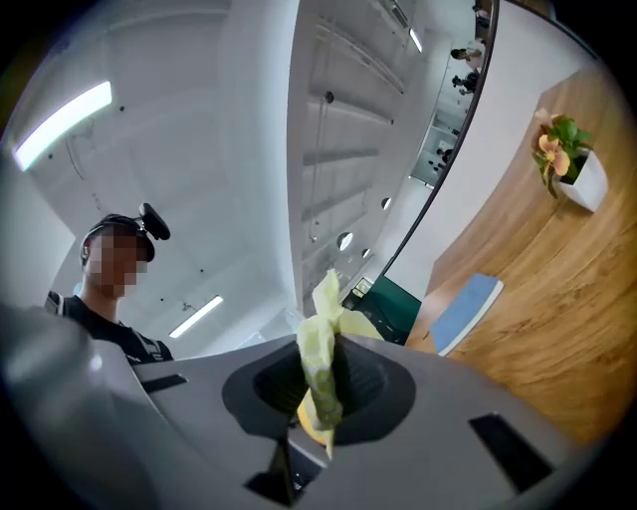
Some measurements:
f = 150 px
Check if the spot at pixel x=200, y=161 is closer to camera than the cloth seen at x=323, y=364. Return a boolean. false
Report the depth value at the spot at pixel x=434, y=159. 4.17 m, roughly.
Hey, which is nearer the camera, the spot at pixel x=277, y=328 or the spot at pixel x=186, y=193? It's the spot at pixel x=186, y=193.
